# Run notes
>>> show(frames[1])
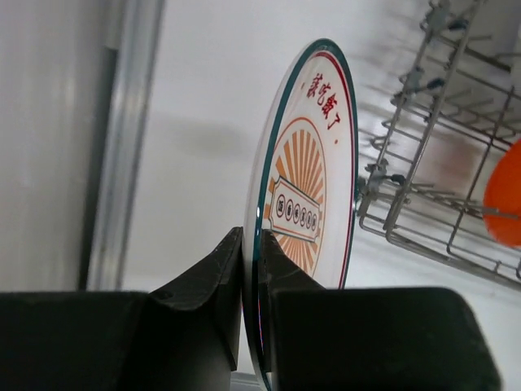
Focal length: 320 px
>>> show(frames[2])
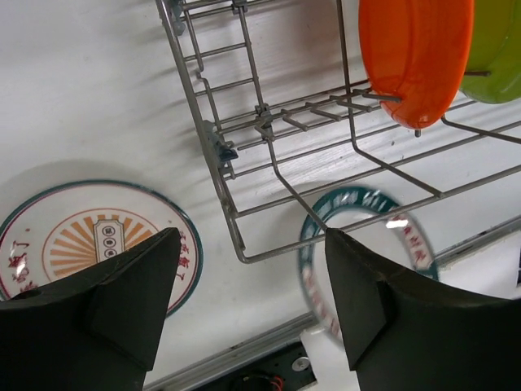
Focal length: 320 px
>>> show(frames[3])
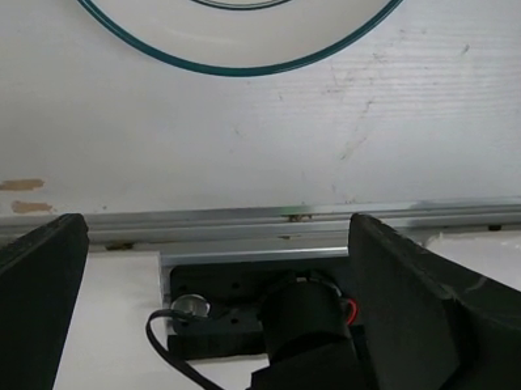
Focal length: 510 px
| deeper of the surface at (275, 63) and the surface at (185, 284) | the surface at (185, 284) |
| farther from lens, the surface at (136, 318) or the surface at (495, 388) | the surface at (136, 318) |
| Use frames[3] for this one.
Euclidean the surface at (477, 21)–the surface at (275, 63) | 13.1 cm |
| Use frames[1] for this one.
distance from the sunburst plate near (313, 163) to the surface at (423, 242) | 32.7 cm |
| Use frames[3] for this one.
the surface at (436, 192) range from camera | 37.6 cm |
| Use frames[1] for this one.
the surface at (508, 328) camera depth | 48.6 cm |
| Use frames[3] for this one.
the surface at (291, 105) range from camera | 31.8 cm |
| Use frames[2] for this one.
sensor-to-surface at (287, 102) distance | 33.3 cm |
